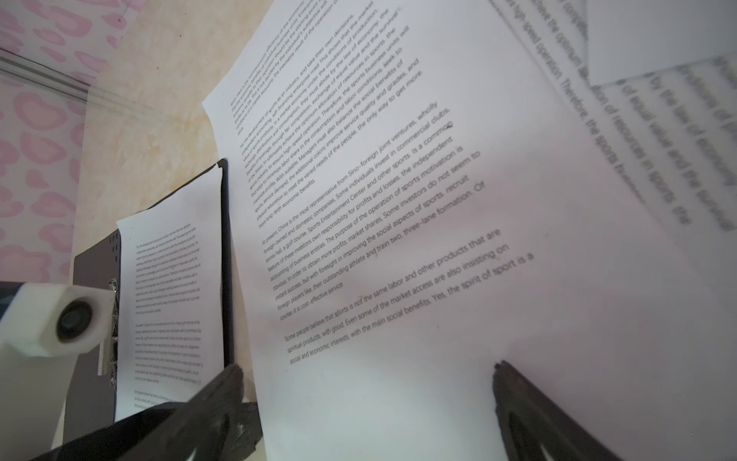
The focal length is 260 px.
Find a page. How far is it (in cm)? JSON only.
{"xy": [443, 241], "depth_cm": 11.5}
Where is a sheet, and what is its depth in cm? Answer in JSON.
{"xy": [646, 35], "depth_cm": 8.5}
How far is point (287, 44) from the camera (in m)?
0.19
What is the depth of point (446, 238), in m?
0.12
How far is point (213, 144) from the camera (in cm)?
23.6
